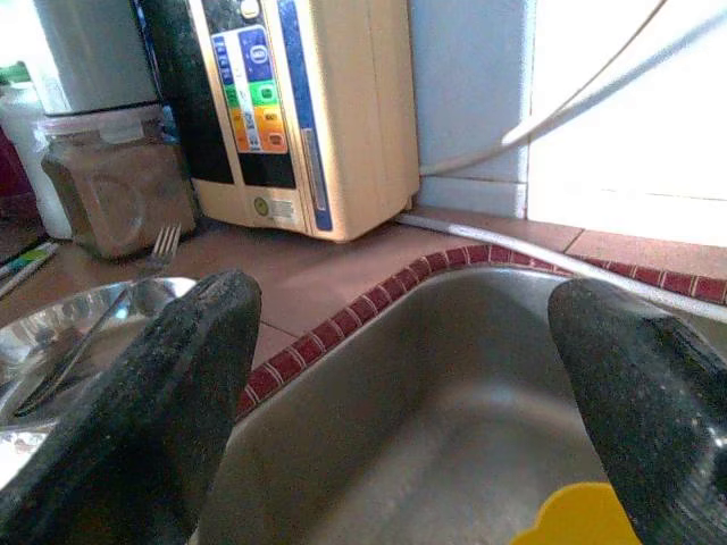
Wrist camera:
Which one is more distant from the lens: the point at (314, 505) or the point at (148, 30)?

The point at (148, 30), by depth.

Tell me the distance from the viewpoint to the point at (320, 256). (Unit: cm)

Around 43.0 centimetres.

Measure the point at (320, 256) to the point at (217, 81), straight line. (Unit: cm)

Around 18.4 centimetres.

